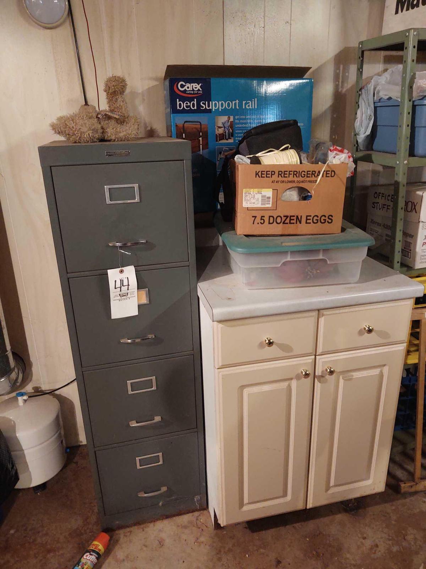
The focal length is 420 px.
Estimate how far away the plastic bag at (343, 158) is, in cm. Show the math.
Edges: (328, 150), (354, 168)
Actual size ≈ 10.0 cm
Apparent size = sqrt((354 - 328)^2 + (168 - 150)^2) = 32 px
Depth = focal length * actual size / apparent size = 420 * 10.0 / 32 = 131.2 cm
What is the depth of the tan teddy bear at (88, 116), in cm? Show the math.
Edges: (50, 123), (139, 123)
Actual size ≈ 29.4 cm
Apparent size = 139 - 50 = 89 px
Depth = focal length * actual size / apparent size = 420 * 29.4 / 89 = 138.7 cm
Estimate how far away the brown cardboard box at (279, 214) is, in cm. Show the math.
Edges: (234, 198), (344, 200)
Actual size ≈ 34.3 cm
Apparent size = sqrt((344 - 234)^2 + (200 - 198)^2) = 110 px
Depth = focal length * actual size / apparent size = 420 * 34.3 / 110 = 131.0 cm
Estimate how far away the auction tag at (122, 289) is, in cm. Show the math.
Edges: (121, 267), (125, 317)
Actual size ≈ 16.1 cm
Apparent size = sqrt((125 - 121)^2 + (317 - 267)^2) = 50 px
Depth = focal length * actual size / apparent size = 420 * 16.1 / 50 = 135.2 cm
